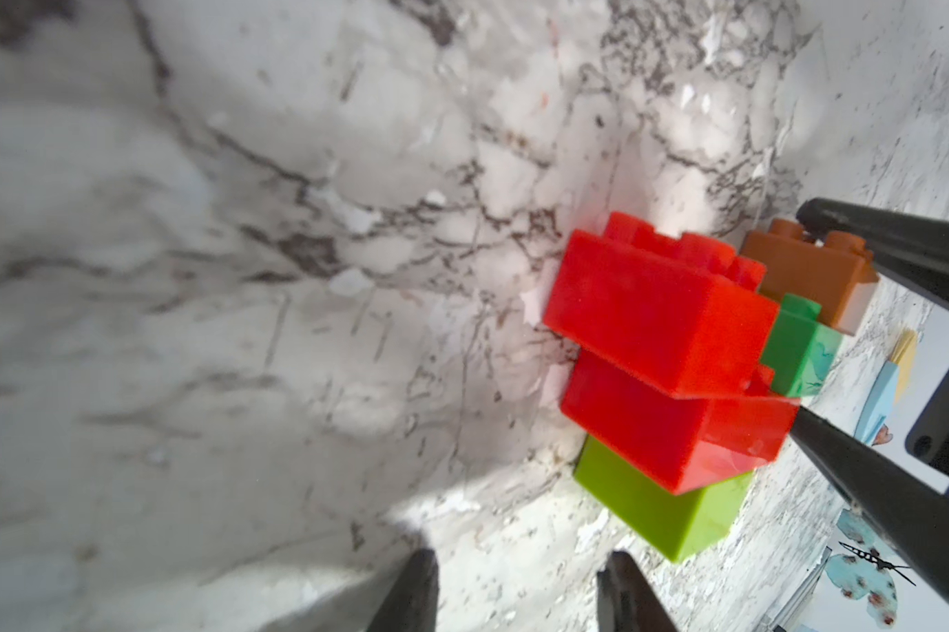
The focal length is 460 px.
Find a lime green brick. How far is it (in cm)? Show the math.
Location: (685, 523)
Edges: (586, 489), (733, 521)
Apparent size = sqrt((733 - 586)**2 + (521 - 489)**2) = 150 px
Physical size ~ 3.7 cm
Distance = focal length * physical size / apparent size = 460 * 3.7 / 150 = 11.3 cm
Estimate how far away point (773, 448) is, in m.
0.120
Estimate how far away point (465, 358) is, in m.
0.085
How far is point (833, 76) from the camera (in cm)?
15.0
